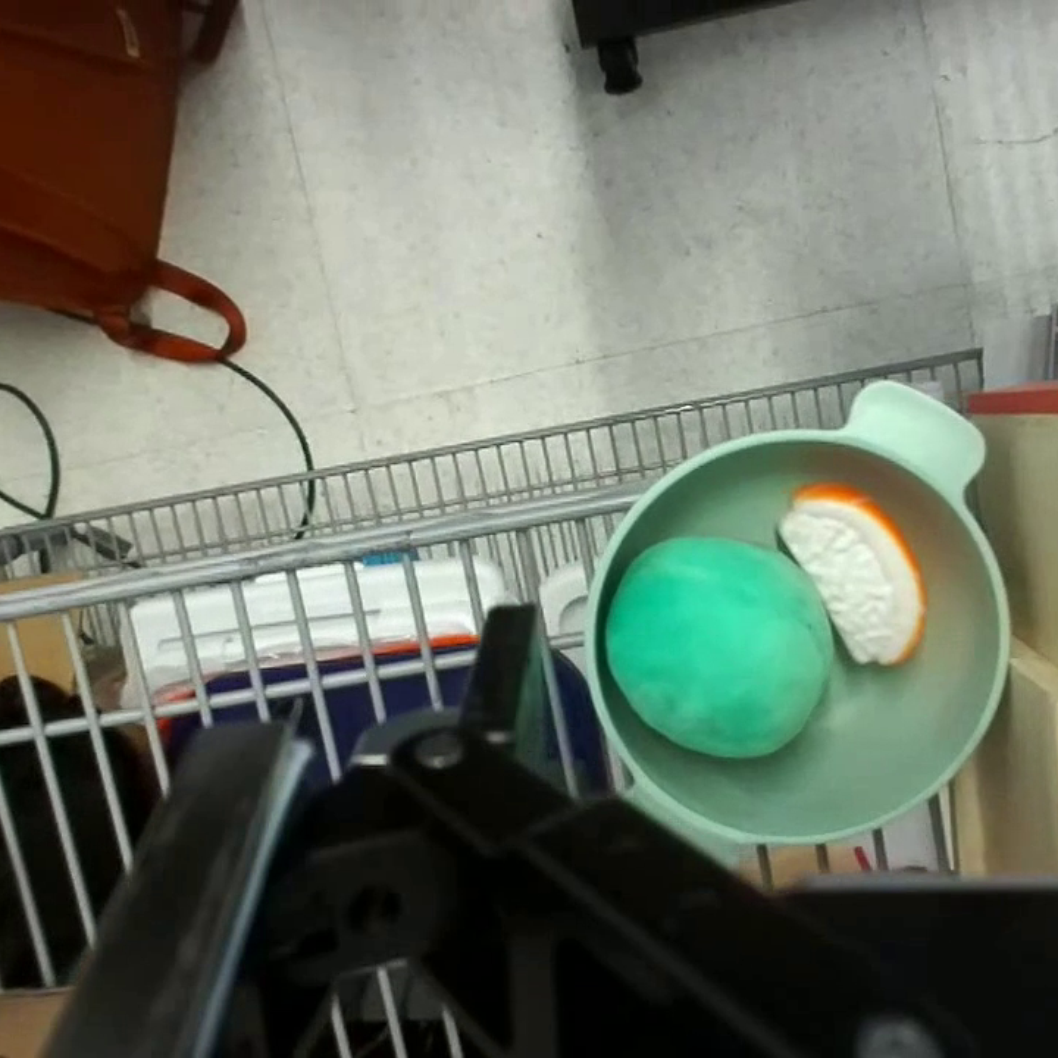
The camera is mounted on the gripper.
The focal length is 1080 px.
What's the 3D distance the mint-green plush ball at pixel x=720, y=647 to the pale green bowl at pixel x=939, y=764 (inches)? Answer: 3.0 in
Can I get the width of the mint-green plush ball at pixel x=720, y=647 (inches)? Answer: 2.5 in
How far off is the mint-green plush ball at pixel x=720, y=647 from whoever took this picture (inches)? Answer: 11.3 in
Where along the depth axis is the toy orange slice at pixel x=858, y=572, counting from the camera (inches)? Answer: 12.4 in
